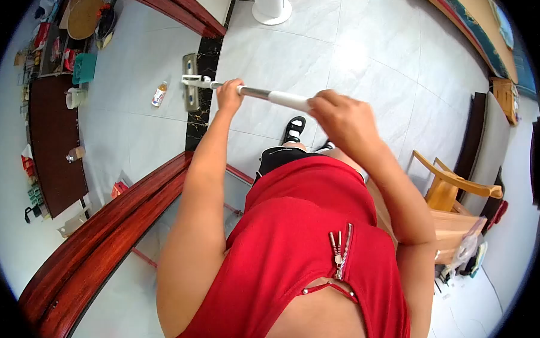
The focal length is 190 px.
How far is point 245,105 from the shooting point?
4.026 ft

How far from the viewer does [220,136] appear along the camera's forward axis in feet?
1.402

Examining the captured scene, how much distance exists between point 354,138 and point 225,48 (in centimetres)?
123.8

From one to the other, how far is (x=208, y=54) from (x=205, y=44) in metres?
0.084

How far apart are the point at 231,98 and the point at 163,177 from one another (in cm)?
71.7

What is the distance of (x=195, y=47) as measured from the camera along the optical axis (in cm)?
106.6

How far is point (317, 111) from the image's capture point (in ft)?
0.878

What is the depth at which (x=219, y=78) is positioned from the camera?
45.09 inches

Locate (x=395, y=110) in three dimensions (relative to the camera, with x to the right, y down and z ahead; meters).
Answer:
(1.002, -0.452, 1.167)

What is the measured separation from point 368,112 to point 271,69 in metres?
1.065

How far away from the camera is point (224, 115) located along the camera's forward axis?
1.485 feet

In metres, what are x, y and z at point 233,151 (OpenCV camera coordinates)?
(-0.264, -0.124, 1.330)

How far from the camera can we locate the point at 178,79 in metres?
1.144

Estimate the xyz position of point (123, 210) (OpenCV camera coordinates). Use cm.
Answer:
(-64.8, 19.1, 61.2)

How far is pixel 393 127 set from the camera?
1224 mm

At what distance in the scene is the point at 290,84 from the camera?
1133 millimetres
